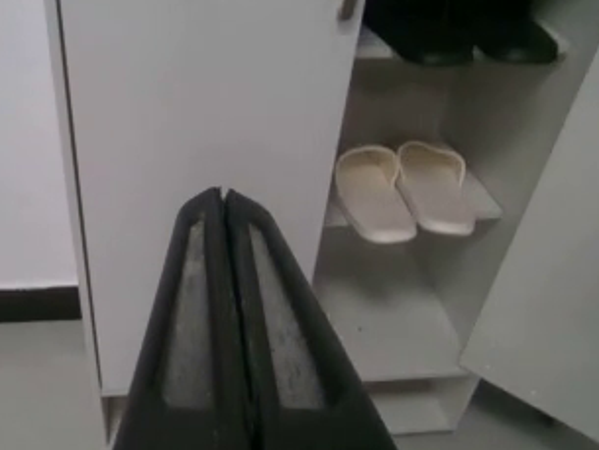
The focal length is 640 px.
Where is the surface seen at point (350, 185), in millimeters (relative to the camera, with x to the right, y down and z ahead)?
(51, -43, 734)

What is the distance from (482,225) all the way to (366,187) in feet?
0.477

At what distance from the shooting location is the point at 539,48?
601 mm

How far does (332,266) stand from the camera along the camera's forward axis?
92.6cm

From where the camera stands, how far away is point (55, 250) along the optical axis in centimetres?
86.4

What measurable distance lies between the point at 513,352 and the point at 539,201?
19.3 centimetres

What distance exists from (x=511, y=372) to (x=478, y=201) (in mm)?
198

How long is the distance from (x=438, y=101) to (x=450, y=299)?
0.251m

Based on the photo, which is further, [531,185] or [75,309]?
[75,309]

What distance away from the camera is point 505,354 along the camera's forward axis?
77.9 centimetres

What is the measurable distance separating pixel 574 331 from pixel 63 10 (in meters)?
0.585

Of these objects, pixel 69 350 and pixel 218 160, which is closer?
pixel 218 160

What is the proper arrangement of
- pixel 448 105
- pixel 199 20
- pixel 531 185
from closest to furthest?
pixel 199 20
pixel 531 185
pixel 448 105

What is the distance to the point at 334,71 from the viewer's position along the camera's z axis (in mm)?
523

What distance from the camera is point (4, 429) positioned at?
789 mm

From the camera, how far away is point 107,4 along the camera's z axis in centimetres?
43.8

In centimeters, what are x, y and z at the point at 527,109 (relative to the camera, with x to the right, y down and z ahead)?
(21.9, -11.4, 69.9)

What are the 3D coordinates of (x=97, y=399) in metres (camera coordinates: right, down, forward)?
(-0.228, 0.198, 0.700)

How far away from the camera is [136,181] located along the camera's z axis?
1.750 ft

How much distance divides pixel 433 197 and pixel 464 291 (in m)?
0.160

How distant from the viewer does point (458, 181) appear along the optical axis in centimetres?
76.3

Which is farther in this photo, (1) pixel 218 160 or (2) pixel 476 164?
(2) pixel 476 164

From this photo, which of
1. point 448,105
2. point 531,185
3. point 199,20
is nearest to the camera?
point 199,20
